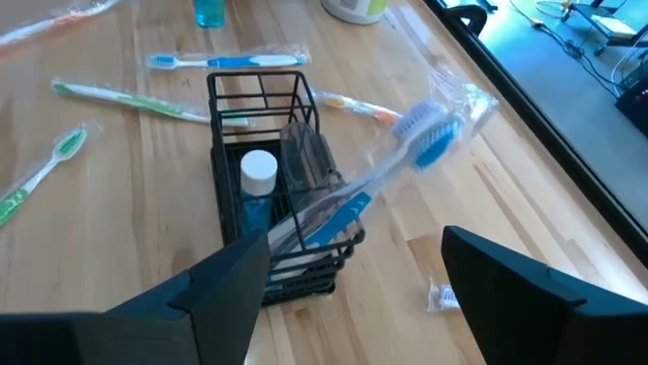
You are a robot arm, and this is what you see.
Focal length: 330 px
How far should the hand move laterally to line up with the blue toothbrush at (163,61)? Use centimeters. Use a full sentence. In the left-right direction, the blue toothbrush at (163,61) is displaced from the claw by 19.8 centimeters left.
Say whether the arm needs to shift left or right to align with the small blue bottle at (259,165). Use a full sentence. With respect to the fingers, the small blue bottle at (259,165) is located on the left.
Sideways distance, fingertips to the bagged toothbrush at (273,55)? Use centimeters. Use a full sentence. To be in line with the bagged toothbrush at (273,55), the fingertips should slide 8.4 centimeters left.
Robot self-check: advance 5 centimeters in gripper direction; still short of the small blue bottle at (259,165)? Yes.
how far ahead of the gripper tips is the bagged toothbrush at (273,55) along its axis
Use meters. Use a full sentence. Ignoring sideways offset, the bagged toothbrush at (273,55) is ahead of the fingertips along the gripper's pointing direction by 0.354 meters.
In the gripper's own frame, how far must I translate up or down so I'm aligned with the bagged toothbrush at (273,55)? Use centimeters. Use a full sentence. The gripper's vertical error to the bagged toothbrush at (273,55), expressed in its own frame, is 6.0 centimeters up.
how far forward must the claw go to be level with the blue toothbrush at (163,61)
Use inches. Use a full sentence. For the fingertips to be even with the blue toothbrush at (163,61), the arm must advance 11.5 inches.
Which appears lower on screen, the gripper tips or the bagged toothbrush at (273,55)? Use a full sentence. The gripper tips are lower in the picture.
